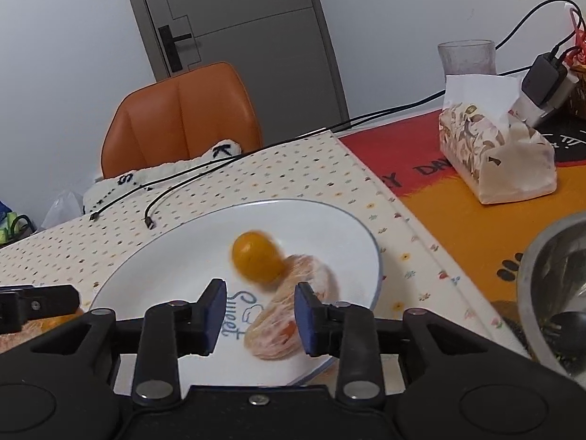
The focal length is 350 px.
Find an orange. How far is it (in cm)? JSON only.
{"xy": [258, 259], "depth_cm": 24.1}
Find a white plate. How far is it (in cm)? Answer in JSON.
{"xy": [176, 263], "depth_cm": 29.5}
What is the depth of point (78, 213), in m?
1.549
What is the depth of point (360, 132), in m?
0.520
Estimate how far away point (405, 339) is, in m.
0.082
